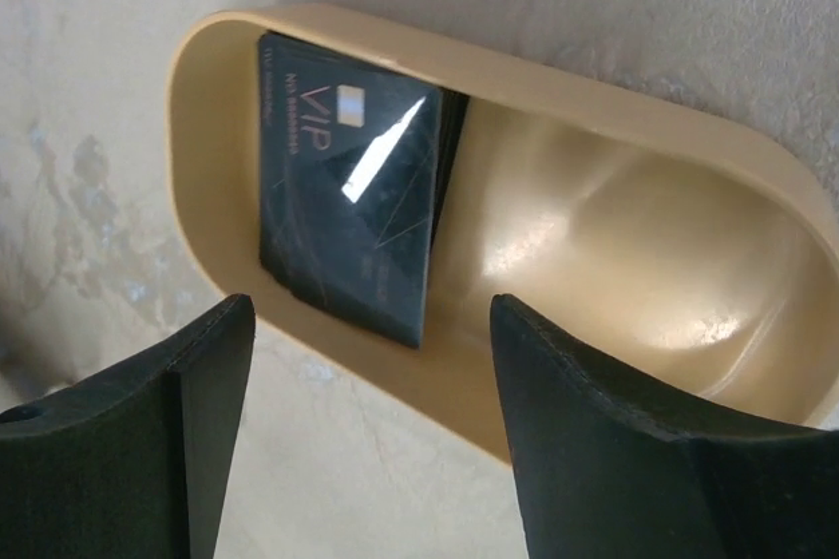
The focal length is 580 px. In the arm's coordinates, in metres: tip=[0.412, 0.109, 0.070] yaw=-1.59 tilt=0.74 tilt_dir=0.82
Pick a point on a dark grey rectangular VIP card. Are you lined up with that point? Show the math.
Dark grey rectangular VIP card: at (360, 125)
Spot straight below the gripper: (428, 264)
Error right in the image ≈ -0.022 m
Error up in the image ≈ 0.040 m
Image right, in the arm's axes = (cos(yaw), sin(yaw)) = (cos(-1.59), sin(-1.59)) = (-0.019, -1.000)
Image up, in the arm's axes = (-sin(yaw), cos(yaw)) = (1.000, -0.019)
Move = error right × image right + error up × image up = -0.022 × (-0.019, -1.000) + 0.040 × (1.000, -0.019) = (0.040, 0.021) m
New position = tip + move = (0.412, 0.109) + (0.040, 0.021) = (0.452, 0.130) m
Distance to move = √(0.040² + 0.021²) = 0.045 m
Lined up (within 0.02 m)? 0.045 ≥ 0.02, so no
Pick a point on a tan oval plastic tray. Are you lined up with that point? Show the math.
Tan oval plastic tray: at (632, 214)
Spot straight below the gripper: (428, 264)
Error right in the image ≈ 0.049 m
Error up in the image ≈ 0.019 m
Image right, in the arm's axes = (cos(yaw), sin(yaw)) = (cos(-1.59), sin(-1.59)) = (-0.019, -1.000)
Image up, in the arm's axes = (-sin(yaw), cos(yaw)) = (1.000, -0.019)
Move = error right × image right + error up × image up = 0.049 × (-0.019, -1.000) + 0.019 × (1.000, -0.019) = (0.018, -0.049) m
New position = tip + move = (0.412, 0.109) + (0.018, -0.049) = (0.430, 0.060) m
Distance to move = √(0.018² + (-0.049)²) = 0.052 m
Lined up (within 0.02 m)? 0.052 ≥ 0.02, so no
